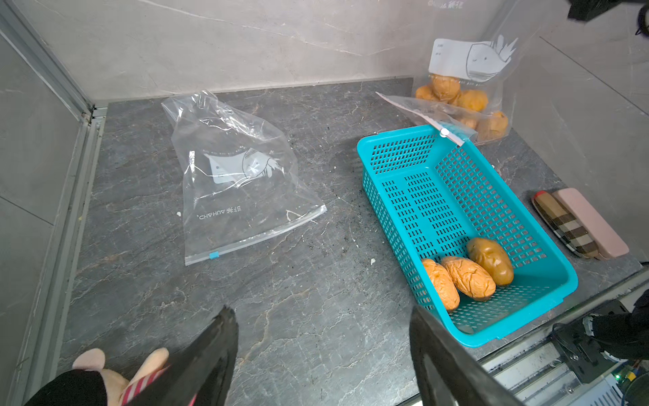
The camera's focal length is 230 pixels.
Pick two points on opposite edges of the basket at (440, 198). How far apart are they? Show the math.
Actual size: about 26.0 cm
Opposite edges: (401, 268), (506, 185)
Size in pixels = sqrt((506 - 401)^2 + (268 - 185)^2) = 134 px
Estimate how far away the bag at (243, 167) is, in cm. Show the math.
Actual size: about 27.8 cm
Opposite edges: (232, 108), (257, 242)
Size in pixels = sqrt((257 - 232)^2 + (242 - 108)^2) = 136 px
Distance = focal length * actual size / size in pixels = 230 * 27.8 / 136 = 47.0 cm
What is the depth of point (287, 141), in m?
0.55
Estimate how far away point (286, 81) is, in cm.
68.4
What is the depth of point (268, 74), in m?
0.65
